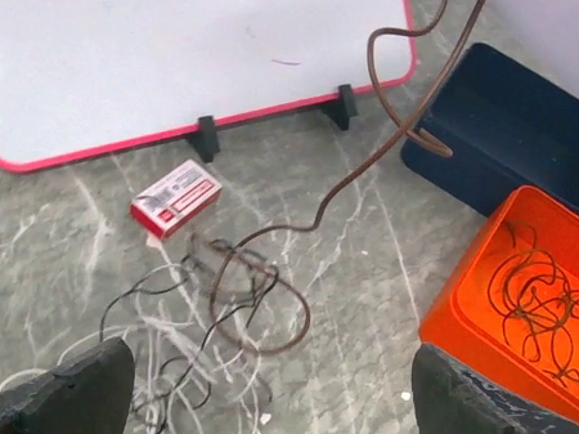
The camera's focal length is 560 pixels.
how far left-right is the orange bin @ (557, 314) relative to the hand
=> 246 mm right
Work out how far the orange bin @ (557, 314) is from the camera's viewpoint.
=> 507 mm
